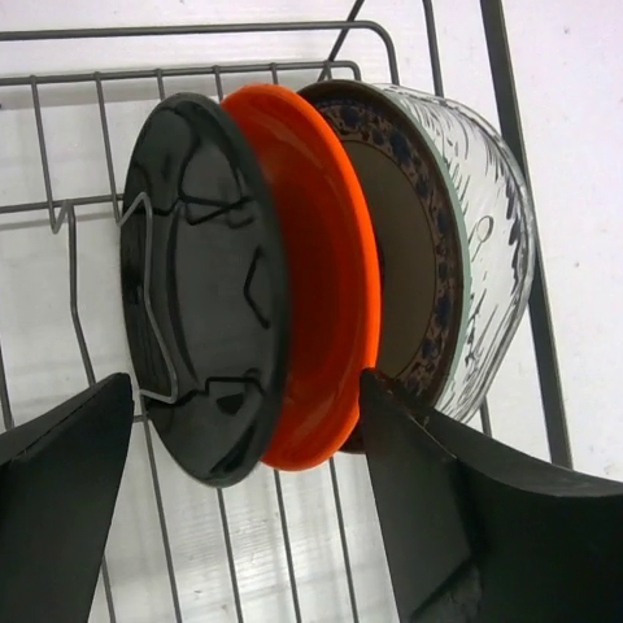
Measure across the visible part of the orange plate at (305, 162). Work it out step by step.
Physical size ≈ 12.2 cm
Opposite edges: (290, 91), (330, 456)
Size in pixels = √((330 - 290)² + (456 - 91)²) = 367 px
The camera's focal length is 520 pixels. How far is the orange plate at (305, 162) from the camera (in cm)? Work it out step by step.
Distance from the camera = focal length · physical size / size in pixels = 520 · 12.2 / 367 = 17.3 cm
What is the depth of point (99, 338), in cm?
27.0
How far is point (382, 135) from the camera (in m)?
0.176
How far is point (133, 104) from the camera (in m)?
0.277
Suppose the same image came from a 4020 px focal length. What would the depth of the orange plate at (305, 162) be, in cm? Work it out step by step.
Distance from the camera = focal length · physical size / size in pixels = 4020 · 12.2 / 367 = 133.6 cm
